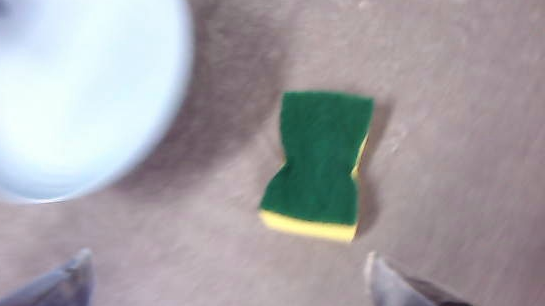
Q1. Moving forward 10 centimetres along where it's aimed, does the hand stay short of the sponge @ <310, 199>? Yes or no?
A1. yes

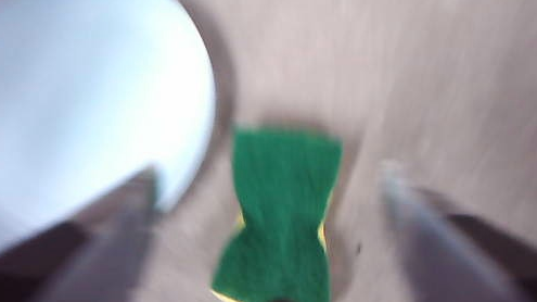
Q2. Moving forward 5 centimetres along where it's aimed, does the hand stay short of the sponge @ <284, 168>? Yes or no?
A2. yes

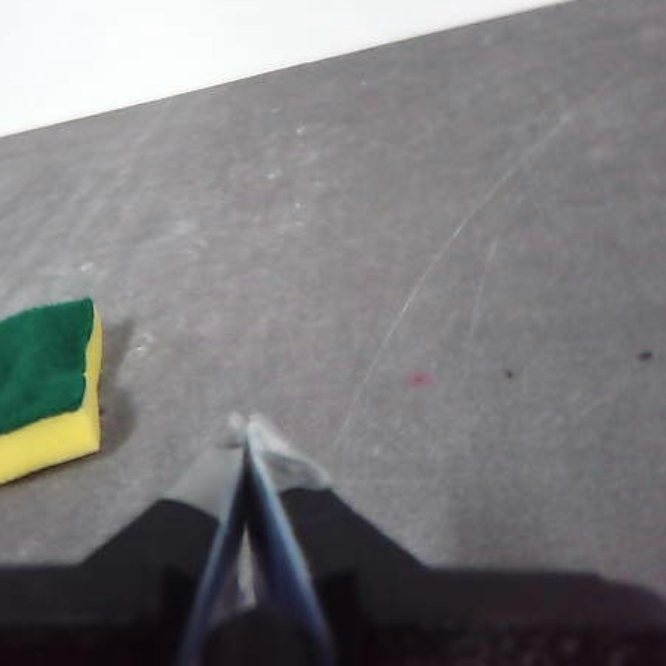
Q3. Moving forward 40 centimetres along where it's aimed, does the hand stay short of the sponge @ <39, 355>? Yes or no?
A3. no

